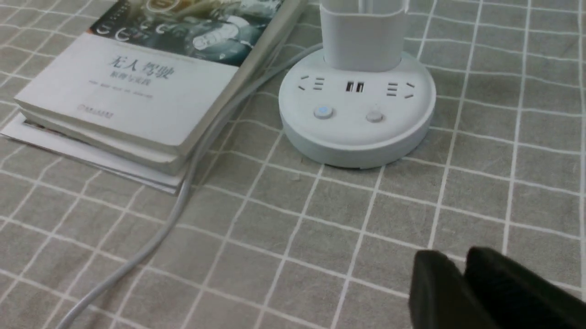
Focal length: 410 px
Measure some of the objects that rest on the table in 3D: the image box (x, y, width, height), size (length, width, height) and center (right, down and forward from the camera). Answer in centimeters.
- white round device: [279, 50, 157, 119], [12.9, 11.1, 3.2], [5.4, -4.8, 36.3] cm

